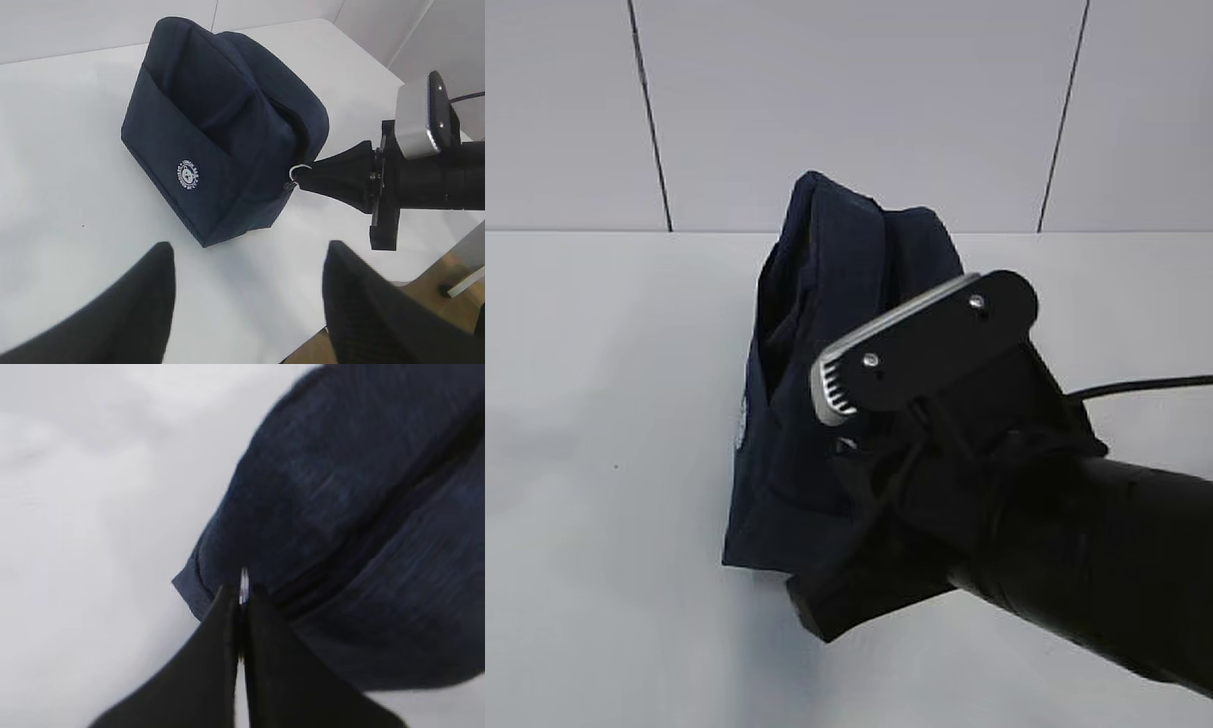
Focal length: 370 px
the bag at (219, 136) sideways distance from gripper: Left by 0.028 meters.
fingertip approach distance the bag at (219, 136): 0.274 meters.
